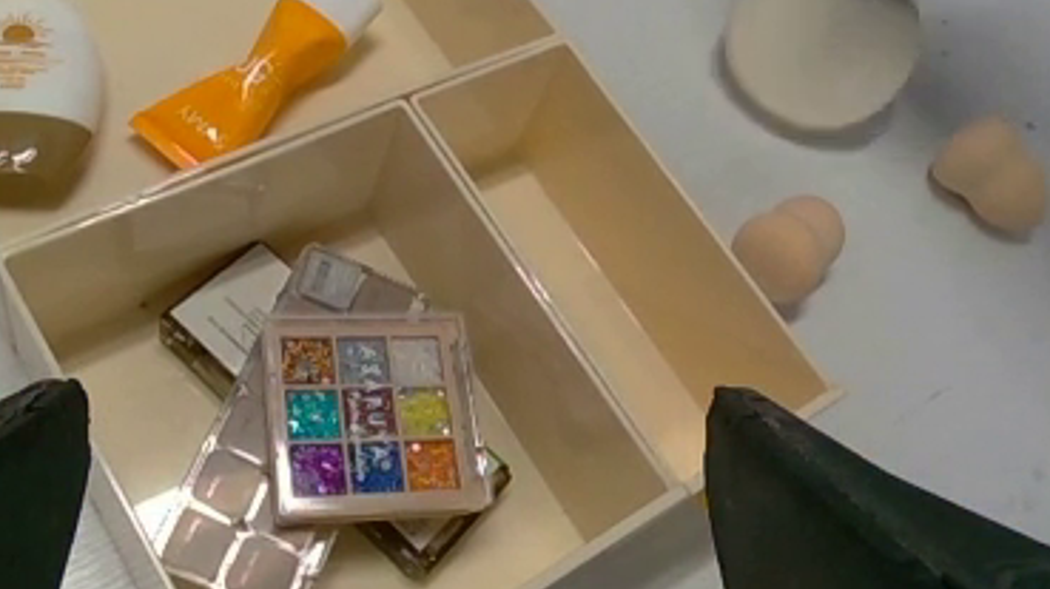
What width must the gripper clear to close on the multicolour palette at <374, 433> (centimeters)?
7.0 centimeters
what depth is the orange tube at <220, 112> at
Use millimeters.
432 millimeters
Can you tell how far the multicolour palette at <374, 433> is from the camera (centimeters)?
37.2 centimeters
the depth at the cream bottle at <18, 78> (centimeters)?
41.2 centimeters
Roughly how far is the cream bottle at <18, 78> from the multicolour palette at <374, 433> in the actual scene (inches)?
7.4 inches
